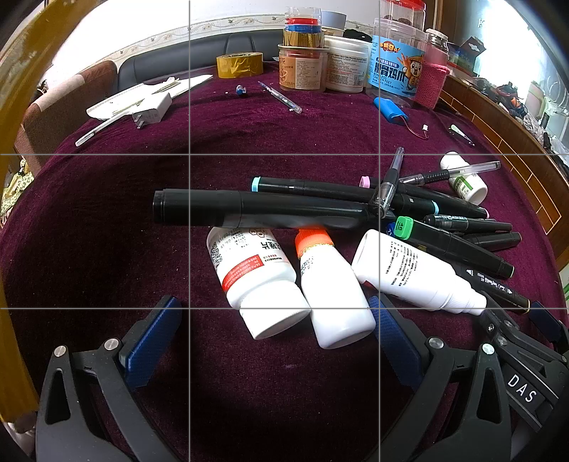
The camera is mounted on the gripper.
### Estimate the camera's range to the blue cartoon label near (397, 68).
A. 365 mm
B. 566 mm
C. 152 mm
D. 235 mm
D

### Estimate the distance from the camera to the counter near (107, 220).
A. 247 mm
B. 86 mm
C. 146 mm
C

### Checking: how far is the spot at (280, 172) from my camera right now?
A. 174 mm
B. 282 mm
A

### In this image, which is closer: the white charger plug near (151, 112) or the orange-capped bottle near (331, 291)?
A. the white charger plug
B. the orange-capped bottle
B

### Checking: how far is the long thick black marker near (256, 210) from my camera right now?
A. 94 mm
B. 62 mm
A

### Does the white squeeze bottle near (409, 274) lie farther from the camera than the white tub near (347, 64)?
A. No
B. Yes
A

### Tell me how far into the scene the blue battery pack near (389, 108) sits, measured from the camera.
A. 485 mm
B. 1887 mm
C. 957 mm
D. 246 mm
D

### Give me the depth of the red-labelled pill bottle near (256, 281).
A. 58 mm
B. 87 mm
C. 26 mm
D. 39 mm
B

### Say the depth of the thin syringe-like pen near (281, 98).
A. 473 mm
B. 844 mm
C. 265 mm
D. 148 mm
C

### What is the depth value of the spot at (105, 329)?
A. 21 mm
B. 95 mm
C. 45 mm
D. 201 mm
B

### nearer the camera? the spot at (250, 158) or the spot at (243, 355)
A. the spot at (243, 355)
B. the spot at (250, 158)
A

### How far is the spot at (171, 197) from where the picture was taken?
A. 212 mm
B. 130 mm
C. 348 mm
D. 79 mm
D

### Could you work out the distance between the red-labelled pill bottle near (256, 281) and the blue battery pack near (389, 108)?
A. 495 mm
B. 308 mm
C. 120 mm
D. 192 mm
B

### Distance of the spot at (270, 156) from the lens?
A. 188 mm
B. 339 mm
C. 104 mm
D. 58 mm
A

